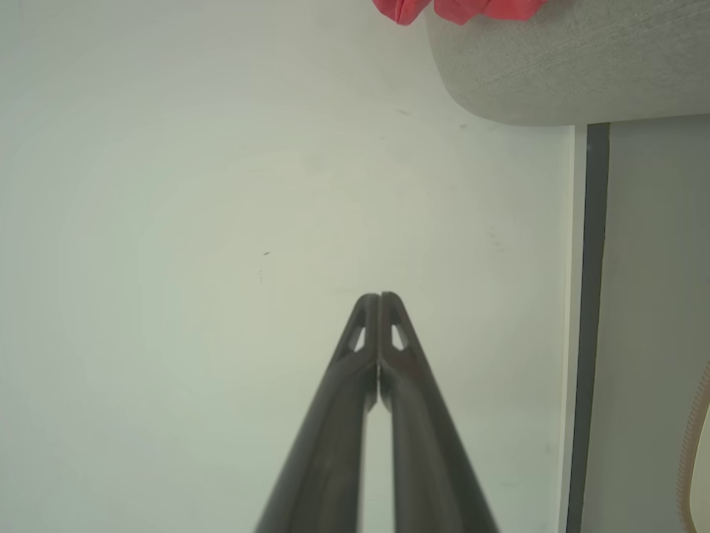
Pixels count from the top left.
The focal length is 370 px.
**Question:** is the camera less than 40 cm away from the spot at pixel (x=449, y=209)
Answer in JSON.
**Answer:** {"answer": false}

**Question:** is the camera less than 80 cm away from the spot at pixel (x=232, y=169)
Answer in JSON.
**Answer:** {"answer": true}

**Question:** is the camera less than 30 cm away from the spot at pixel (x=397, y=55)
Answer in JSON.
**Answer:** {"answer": false}

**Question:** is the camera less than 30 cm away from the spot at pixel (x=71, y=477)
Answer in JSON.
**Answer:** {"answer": false}

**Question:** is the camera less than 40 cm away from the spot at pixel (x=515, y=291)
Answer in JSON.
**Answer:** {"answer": false}

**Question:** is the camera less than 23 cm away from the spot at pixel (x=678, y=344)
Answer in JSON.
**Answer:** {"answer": false}

